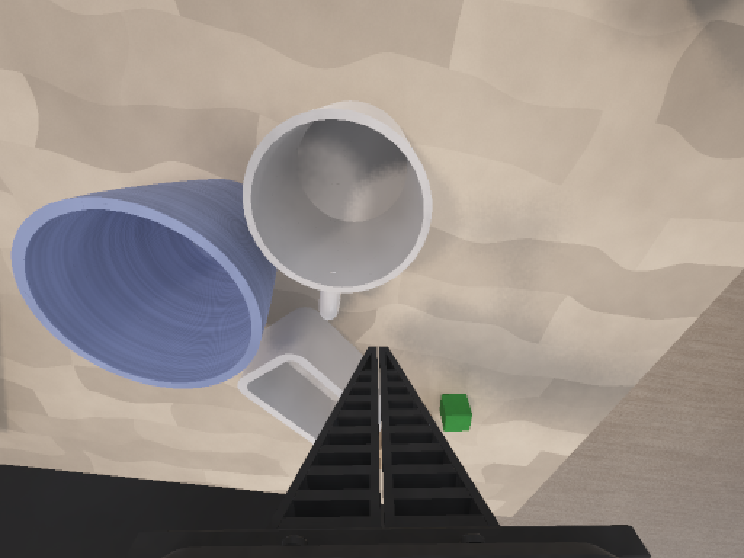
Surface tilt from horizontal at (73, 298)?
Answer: About 83 deg
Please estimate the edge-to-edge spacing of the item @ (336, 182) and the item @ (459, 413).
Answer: About 15.9 cm
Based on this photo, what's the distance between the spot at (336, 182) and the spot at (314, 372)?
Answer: About 12.3 cm
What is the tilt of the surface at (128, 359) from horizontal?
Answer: About 84 deg
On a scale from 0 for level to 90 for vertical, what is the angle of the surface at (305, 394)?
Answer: About 90 deg
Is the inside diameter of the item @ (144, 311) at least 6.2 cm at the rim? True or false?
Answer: True
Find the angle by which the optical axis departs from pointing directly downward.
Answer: About 31 deg
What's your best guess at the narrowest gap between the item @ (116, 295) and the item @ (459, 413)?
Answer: About 18.8 cm
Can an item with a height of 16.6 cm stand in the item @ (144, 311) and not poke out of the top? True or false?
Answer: False
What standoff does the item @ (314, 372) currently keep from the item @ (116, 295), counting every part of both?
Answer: About 3.2 cm
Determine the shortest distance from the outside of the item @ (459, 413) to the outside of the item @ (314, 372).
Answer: About 6.1 cm
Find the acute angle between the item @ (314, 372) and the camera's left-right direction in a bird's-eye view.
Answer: About 54 deg
